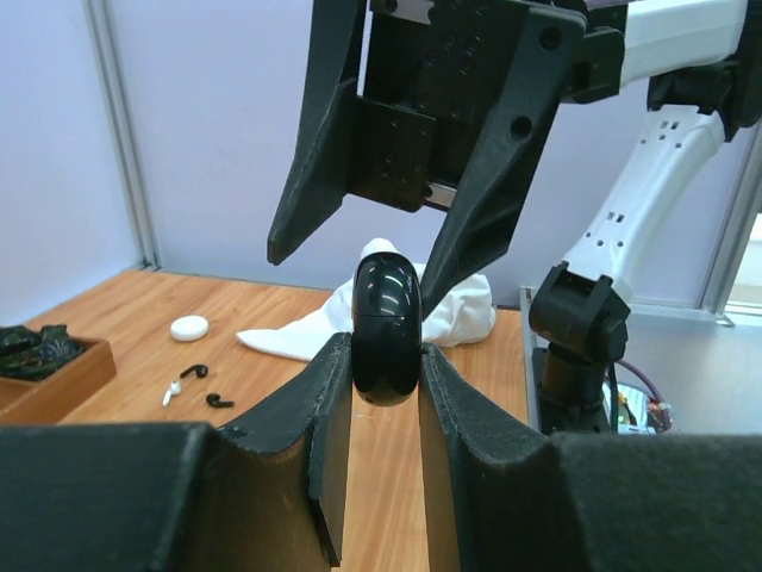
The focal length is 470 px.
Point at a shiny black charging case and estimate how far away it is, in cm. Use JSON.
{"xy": [387, 328], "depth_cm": 12.7}
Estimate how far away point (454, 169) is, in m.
0.23
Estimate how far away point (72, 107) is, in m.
0.74
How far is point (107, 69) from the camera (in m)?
0.79
